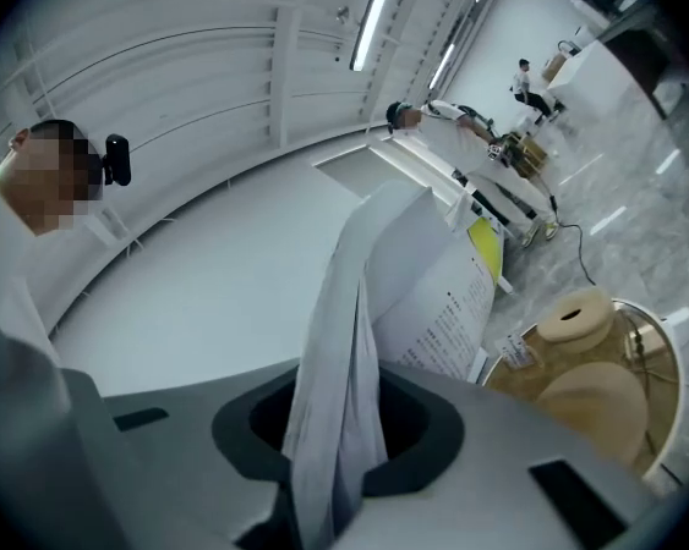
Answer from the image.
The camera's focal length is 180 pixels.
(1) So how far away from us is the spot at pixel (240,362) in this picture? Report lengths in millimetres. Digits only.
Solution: 975
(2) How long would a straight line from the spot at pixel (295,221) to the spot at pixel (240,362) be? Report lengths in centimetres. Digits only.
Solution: 121.7
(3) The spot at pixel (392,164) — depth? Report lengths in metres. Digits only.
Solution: 2.977
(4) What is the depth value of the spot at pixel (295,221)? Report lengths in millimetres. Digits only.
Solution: 1613
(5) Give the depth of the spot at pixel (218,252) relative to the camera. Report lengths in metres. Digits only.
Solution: 1.284
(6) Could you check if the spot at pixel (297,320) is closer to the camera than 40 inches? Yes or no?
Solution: No
